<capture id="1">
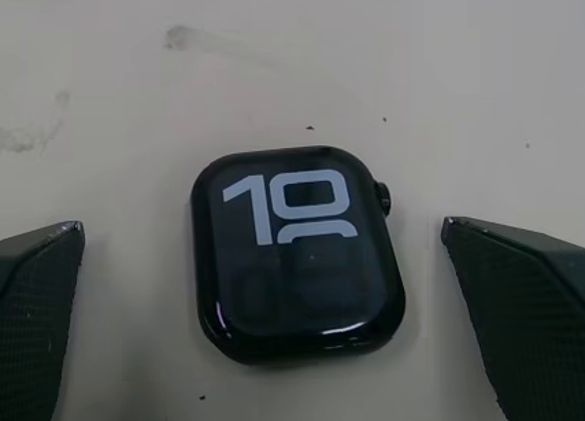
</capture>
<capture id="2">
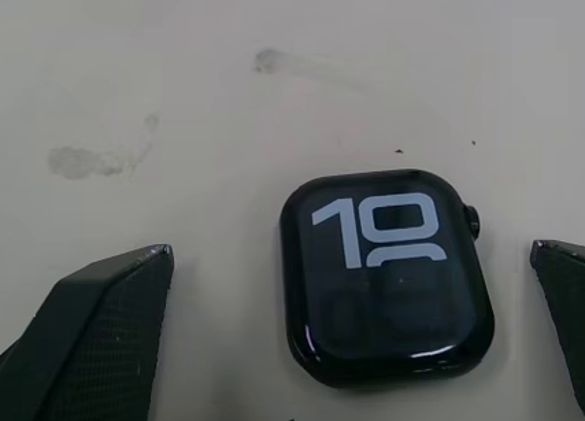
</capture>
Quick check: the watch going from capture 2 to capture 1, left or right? left
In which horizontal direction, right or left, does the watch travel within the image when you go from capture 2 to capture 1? left
